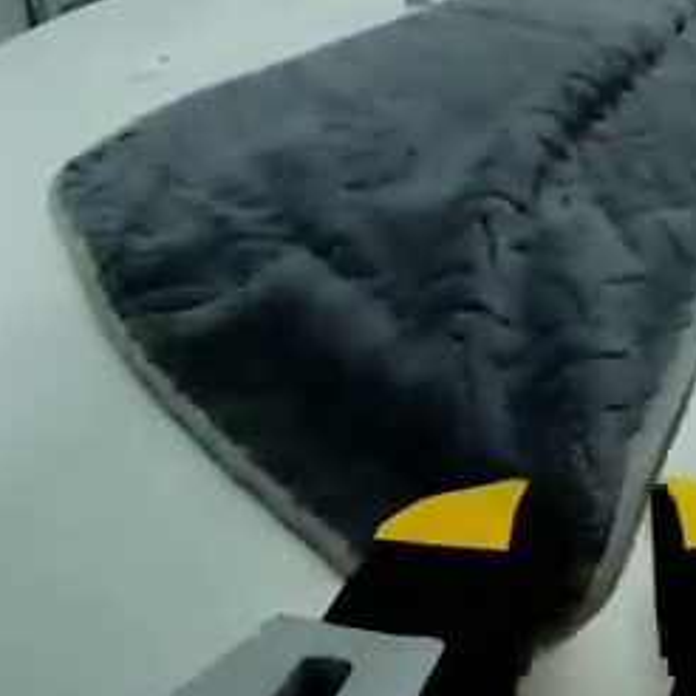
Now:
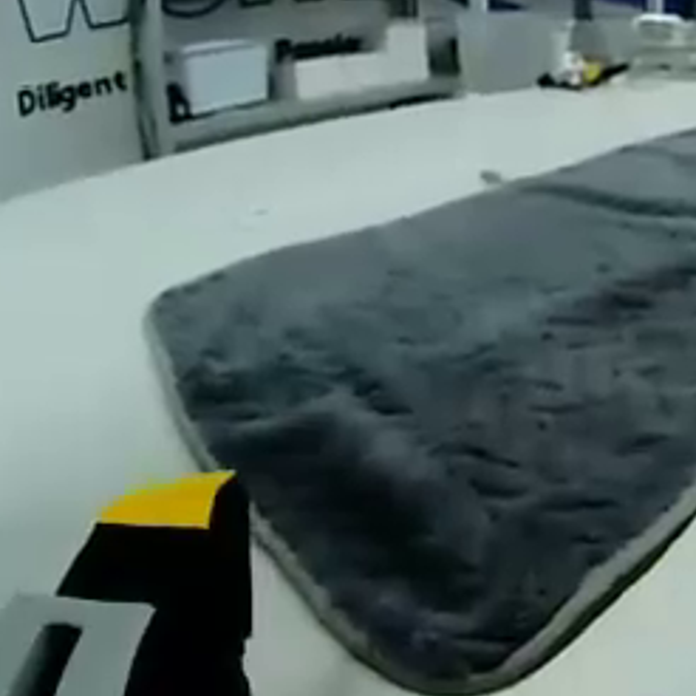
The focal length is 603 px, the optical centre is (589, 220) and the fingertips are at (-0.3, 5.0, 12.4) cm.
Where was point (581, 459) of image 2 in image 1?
[567, 306]
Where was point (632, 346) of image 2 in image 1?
[581, 173]
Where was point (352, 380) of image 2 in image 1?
[305, 240]
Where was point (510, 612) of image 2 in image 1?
[571, 517]
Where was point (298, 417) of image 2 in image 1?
[253, 298]
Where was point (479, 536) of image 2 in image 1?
[505, 422]
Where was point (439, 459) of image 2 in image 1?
[432, 329]
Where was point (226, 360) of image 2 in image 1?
[152, 234]
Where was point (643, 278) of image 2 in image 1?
[588, 100]
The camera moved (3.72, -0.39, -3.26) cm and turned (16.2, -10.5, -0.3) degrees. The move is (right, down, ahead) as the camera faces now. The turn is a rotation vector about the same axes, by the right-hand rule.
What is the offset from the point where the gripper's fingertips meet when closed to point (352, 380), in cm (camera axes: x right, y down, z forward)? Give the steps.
Match in image 1: (305, 240)
Lens distortion: large, but it mostly cancels out here
Corrected for the turn = (305, 240) rotated by (-16.2, 10.5, 0.3) degrees = (420, 409)
Parallax in x = 420 - 352 = 68 px
Pixels from centre = 420 - 589 = -169 px
Depth = (focal length × move right - pixels from centre × move ahead) / parallax = (603 × 3.72 - (-169) × (-3.26)) / 68 = (2243.16 - 550.94) / 68 = 1692.22 / 68 = 24.9 cm
Right of the camera ≈ -10.7 cm
Down from the camera ≈ 7.2 cm
From the fingertips = (right, down, depth) - fingertips = (-10.7, 7.2, 24.9) - (-0.3, 5.0, 12.4) = (-10.4, 2.2, 12.5) cm
Between the fingers? no
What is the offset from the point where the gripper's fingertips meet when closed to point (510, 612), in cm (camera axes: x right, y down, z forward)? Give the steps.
Match in image 1: (571, 517)
Lens distortion: too large to triangulate
Depth ≈ 13.3 cm
Right of the camera ≈ -2.1 cm
Down from the camera ≈ 10.3 cm
From the fingertips = (right, down, depth) - fingertips = (-2.1, 10.3, 13.3) - (-0.3, 5.0, 12.4) = (-1.8, 5.3, 0.9) cm
Between the fingers? no
